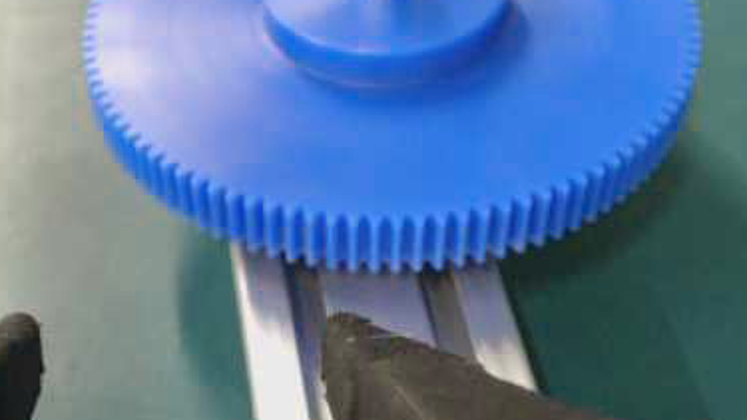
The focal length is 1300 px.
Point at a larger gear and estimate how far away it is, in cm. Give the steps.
Pixel: (453, 120)
Opposite edges: (86, 63), (698, 63)
Size in the image = 698 - 86 = 612 px
Physical size ≈ 14.6 cm
Depth = focal length * physical size / size in the image = 1300 * 14.6 / 612 = 31.0 cm
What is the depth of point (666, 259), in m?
0.334
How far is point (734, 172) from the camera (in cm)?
35.4
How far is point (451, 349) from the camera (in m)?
0.309
